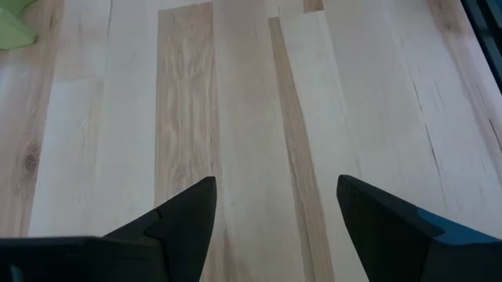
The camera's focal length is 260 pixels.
How should I move — left/right, up/down — so the gripper aims at the light green notched wooden block? That's 203 millimeters to the left and 68 millimeters up.
What's the along-axis gap between the gripper tips and the light green notched wooden block? Close to 127 millimeters.
